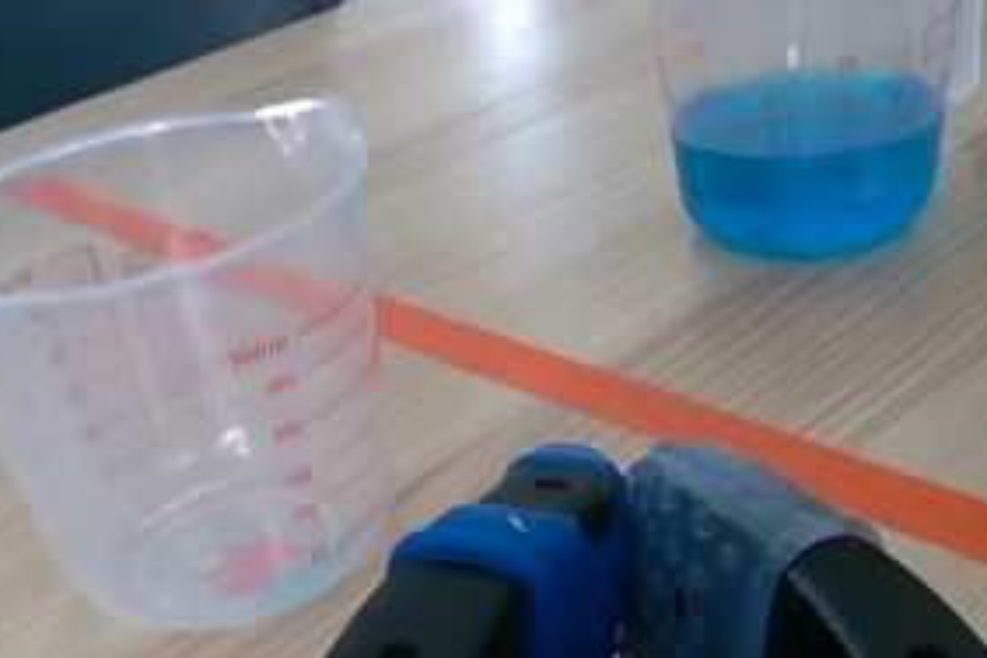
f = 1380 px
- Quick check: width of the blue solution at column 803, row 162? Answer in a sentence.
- The physical width of the blue solution at column 803, row 162 comes out to 73 mm.
